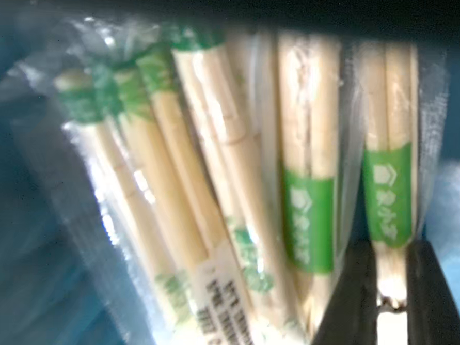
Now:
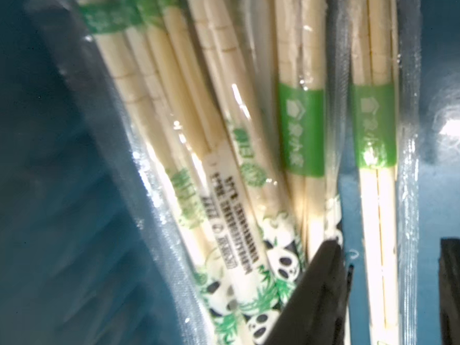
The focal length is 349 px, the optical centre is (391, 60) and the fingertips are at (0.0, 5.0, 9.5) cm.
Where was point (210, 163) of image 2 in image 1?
[207, 270]
